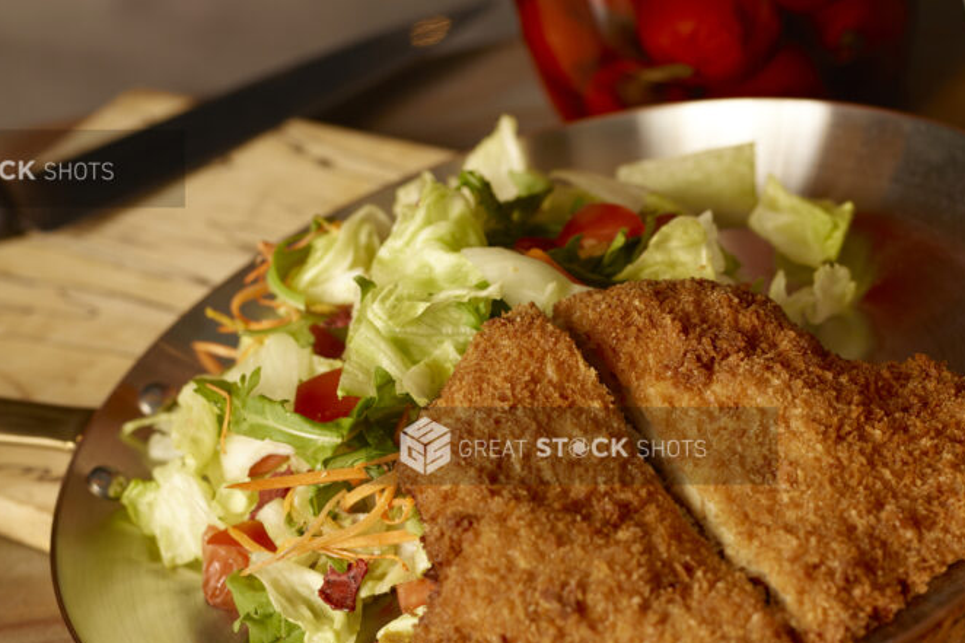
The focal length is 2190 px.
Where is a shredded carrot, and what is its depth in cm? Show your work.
Location: (301, 478)
Opposite edges: (226, 486), (368, 473)
Size in the image = sqrt((368 - 226)**2 + (486 - 473)**2) = 143 px
Physical size ~ 4.0 cm
Depth = focal length * physical size / size in the image = 2190 * 4.0 / 143 = 61.3 cm
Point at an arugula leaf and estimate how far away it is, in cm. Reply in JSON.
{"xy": [261, 640], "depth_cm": 59.8}
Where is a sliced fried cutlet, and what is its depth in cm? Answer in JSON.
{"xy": [833, 446], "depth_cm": 56.6}
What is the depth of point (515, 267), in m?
0.643
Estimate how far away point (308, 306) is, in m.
0.704
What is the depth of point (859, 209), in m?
0.699
